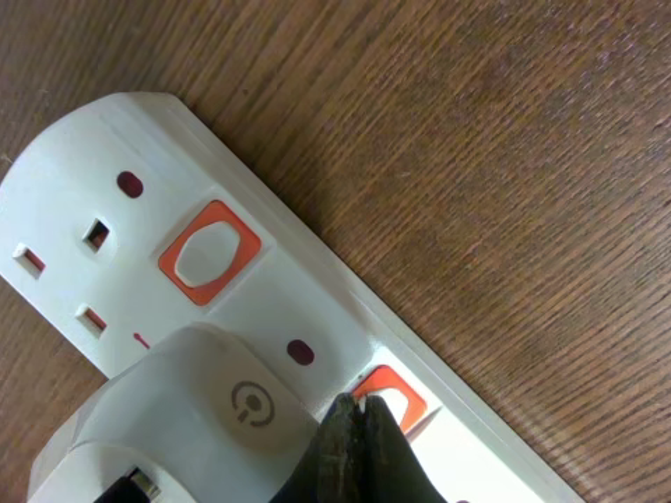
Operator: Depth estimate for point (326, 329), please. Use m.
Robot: 0.104m.
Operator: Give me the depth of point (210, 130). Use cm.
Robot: 12.8cm.
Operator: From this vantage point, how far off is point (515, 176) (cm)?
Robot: 10.8cm.
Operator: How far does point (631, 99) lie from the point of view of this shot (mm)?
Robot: 95mm.
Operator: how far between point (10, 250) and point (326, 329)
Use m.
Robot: 0.088m.
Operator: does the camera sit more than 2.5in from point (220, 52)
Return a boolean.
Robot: True
